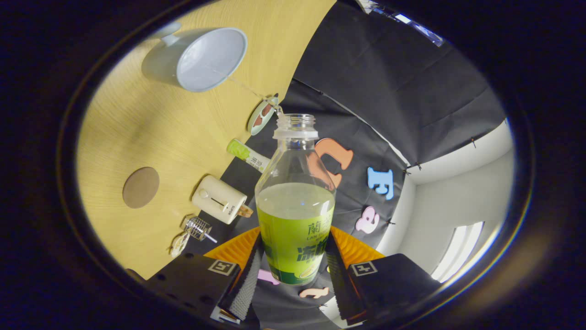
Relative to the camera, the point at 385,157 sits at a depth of 106 cm.
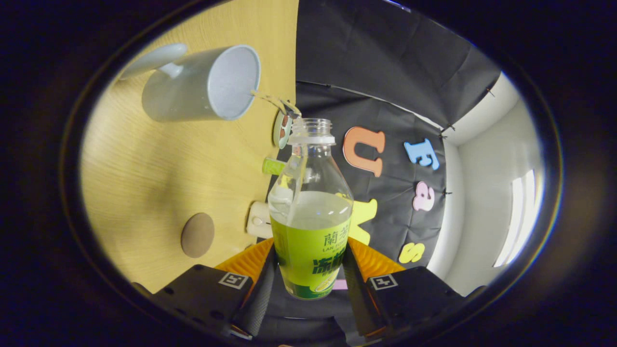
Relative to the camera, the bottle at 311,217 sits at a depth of 9 cm.
